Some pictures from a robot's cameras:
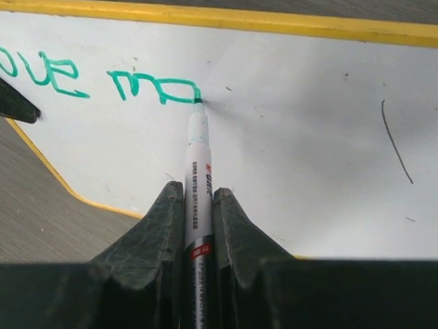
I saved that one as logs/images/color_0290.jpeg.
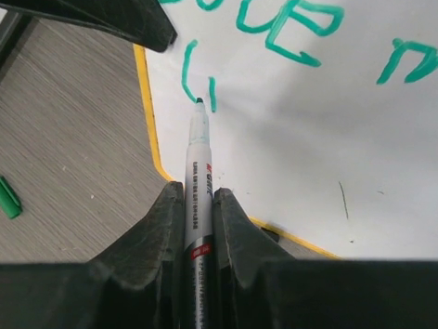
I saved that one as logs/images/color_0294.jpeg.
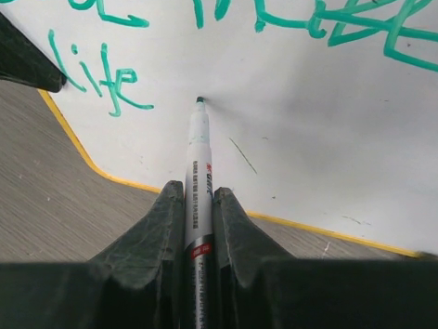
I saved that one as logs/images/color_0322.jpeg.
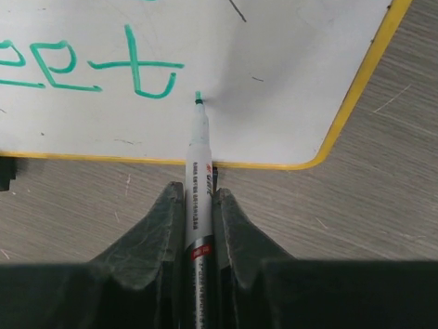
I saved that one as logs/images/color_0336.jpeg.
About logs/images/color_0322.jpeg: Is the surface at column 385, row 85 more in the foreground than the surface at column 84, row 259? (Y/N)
Y
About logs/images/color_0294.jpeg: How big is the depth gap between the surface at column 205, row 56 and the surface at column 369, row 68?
Approximately 30 millimetres.
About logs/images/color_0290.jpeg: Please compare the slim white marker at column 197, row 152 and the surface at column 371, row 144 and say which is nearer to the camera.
The slim white marker at column 197, row 152 is nearer the lens.
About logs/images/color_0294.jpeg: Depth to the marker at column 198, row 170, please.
It's roughly 143 millimetres from the lens.
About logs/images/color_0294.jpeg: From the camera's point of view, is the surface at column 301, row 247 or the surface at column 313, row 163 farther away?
I'd go with the surface at column 301, row 247.
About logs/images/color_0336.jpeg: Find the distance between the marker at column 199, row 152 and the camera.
Maybe 151 millimetres.
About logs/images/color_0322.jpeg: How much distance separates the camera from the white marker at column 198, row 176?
Depth: 139 millimetres.
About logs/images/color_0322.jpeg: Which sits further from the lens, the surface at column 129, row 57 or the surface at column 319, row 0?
The surface at column 129, row 57 is further.
